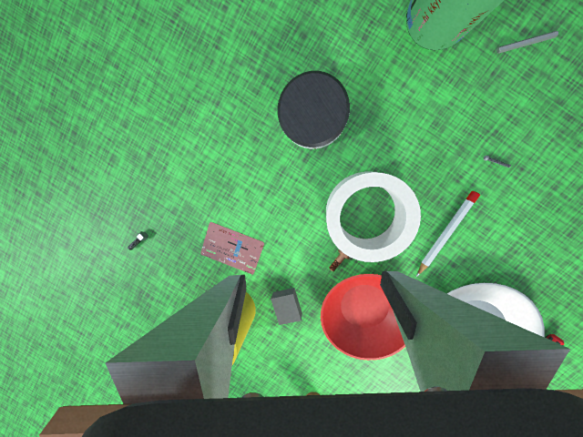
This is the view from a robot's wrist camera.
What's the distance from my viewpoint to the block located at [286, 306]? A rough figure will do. about 37 cm
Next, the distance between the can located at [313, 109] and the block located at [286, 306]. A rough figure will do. about 26 cm
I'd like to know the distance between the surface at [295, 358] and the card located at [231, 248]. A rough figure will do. about 20 cm
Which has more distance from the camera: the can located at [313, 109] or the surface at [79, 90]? the surface at [79, 90]
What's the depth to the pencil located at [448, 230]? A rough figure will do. about 34 cm
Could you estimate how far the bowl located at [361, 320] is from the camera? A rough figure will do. about 38 cm
